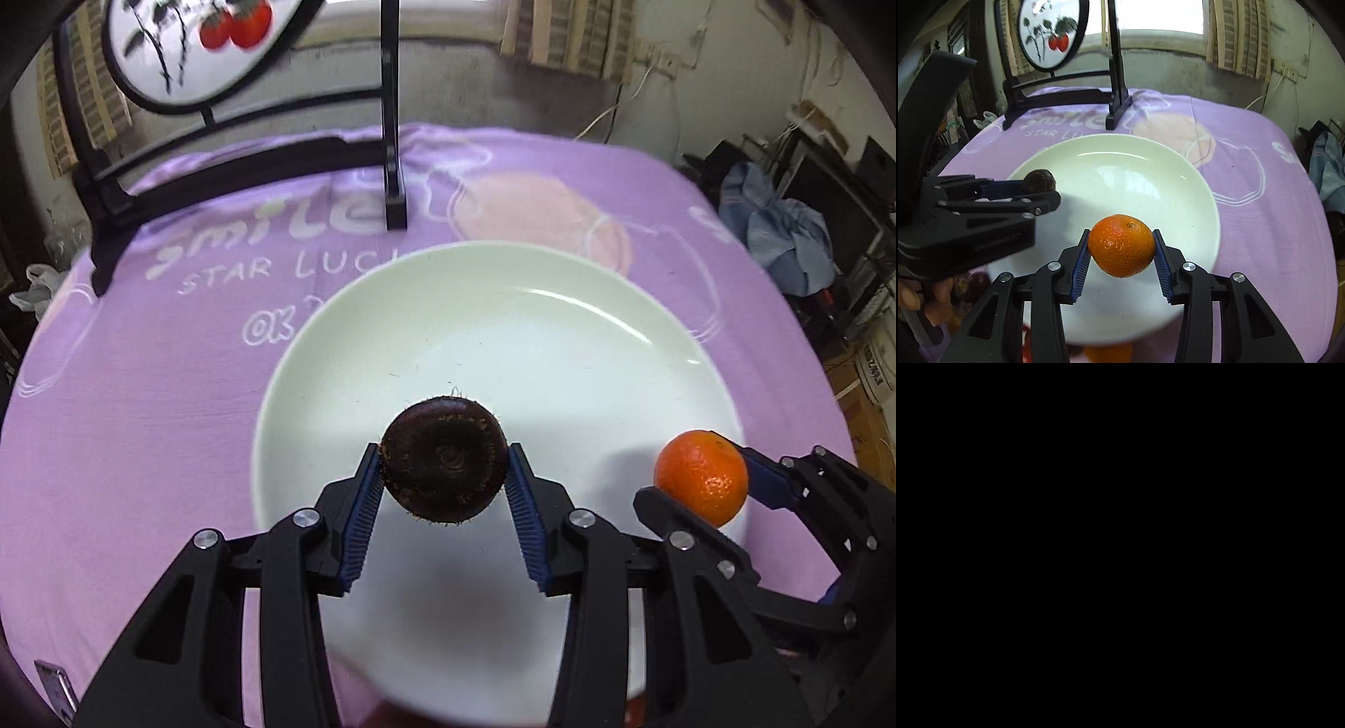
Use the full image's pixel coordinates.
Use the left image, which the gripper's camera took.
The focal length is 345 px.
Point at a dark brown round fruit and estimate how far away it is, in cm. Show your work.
Position in the image: (444, 460)
Edge pixels: (387, 489), (502, 431)
Size in pixels = sqrt((502 - 387)^2 + (489 - 431)^2) = 129 px
Real size ≈ 4.3 cm
Depth = focal length * real size / size in pixels = 345 * 4.3 / 129 = 11.5 cm
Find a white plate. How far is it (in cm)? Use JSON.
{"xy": [505, 314], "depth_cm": 20.6}
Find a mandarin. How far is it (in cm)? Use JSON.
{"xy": [701, 477], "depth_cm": 9.5}
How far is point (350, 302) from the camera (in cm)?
17.7
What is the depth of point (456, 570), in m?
0.132
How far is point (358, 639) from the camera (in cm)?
9.8
